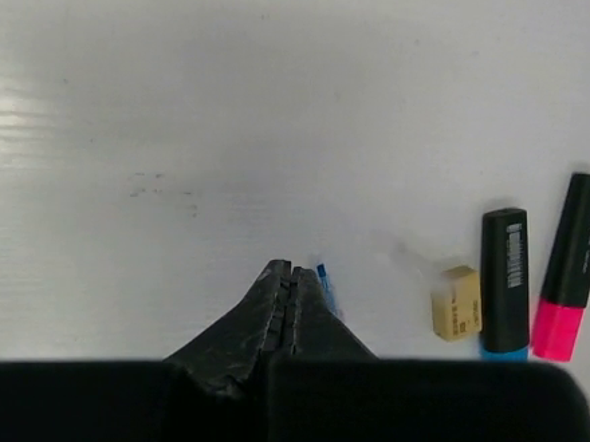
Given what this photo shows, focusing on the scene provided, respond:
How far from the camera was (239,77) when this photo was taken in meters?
0.20

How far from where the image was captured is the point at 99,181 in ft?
0.63

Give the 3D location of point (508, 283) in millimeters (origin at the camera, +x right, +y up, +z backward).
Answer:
(109, -32, -263)

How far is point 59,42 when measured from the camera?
0.587 feet

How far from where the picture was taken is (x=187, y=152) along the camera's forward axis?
20.2cm

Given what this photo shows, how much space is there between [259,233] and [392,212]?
0.213ft

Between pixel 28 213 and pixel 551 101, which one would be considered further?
pixel 551 101

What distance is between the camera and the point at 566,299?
283 mm

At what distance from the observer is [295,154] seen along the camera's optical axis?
0.721ft

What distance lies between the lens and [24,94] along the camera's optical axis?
17.8 cm

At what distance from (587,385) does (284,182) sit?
25.1 centimetres

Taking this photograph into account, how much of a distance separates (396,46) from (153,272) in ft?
0.46

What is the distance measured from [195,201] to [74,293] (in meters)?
0.06

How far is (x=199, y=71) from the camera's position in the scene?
0.650 ft

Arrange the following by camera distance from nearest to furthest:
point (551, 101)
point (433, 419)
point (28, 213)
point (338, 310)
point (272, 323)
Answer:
point (433, 419), point (272, 323), point (28, 213), point (338, 310), point (551, 101)

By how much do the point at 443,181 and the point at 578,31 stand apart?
11.0 centimetres

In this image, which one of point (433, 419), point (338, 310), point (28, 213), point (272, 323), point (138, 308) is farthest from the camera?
point (338, 310)

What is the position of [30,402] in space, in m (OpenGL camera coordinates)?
(-0.016, -0.011, -0.033)

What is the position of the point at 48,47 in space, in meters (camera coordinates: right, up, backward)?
(-0.083, 0.058, -0.178)

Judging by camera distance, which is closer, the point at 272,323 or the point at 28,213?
the point at 272,323

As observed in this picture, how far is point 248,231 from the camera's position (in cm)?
21.9

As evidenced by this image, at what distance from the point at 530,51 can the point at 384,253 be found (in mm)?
125

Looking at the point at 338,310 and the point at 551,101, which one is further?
the point at 551,101
